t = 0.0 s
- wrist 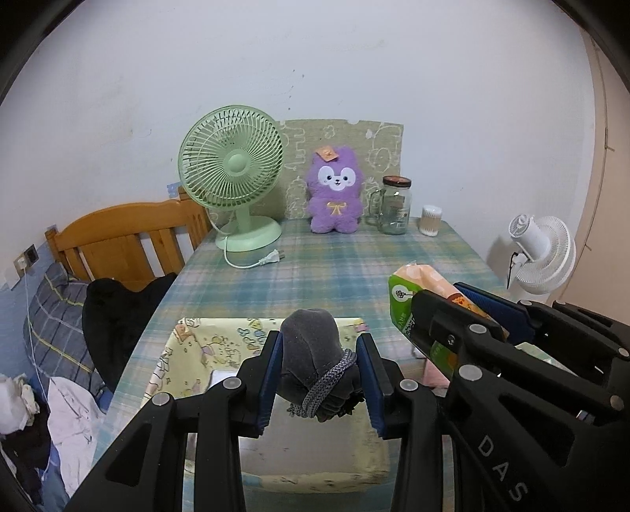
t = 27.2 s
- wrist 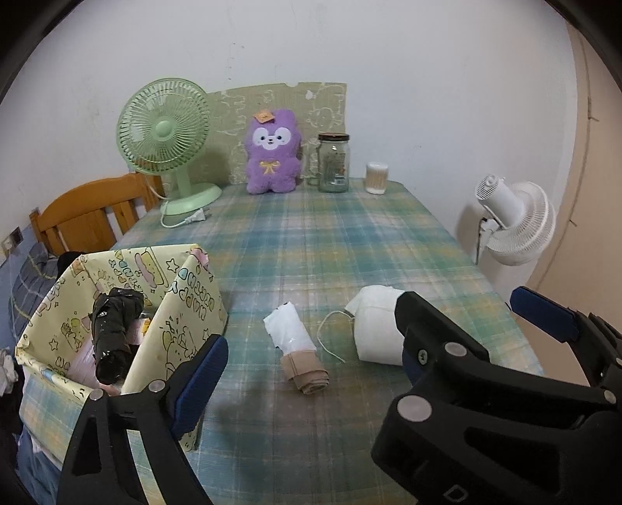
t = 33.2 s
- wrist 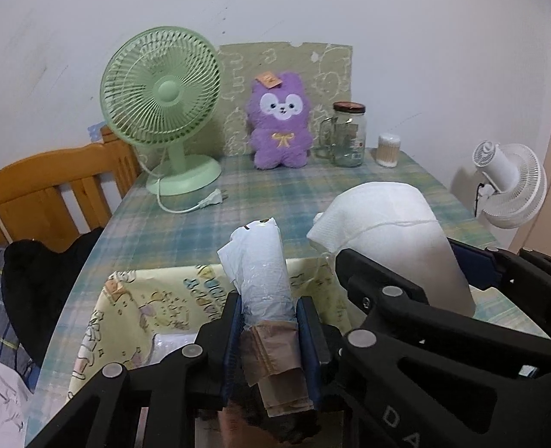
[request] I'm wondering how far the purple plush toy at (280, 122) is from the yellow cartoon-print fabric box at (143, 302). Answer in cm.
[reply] 44.4 cm
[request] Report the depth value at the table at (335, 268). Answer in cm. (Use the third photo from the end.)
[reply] 47.7 cm
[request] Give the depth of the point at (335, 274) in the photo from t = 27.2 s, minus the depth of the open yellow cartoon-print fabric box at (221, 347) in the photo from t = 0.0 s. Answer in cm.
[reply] 6.6 cm
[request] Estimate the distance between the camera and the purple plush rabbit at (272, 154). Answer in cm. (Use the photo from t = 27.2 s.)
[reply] 50.2 cm
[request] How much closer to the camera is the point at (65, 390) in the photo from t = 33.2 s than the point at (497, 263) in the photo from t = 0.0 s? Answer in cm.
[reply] 62.8 cm
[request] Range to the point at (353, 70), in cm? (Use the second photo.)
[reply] 45.0 cm
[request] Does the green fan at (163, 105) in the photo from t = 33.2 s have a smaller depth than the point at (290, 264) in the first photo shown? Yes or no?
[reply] Yes
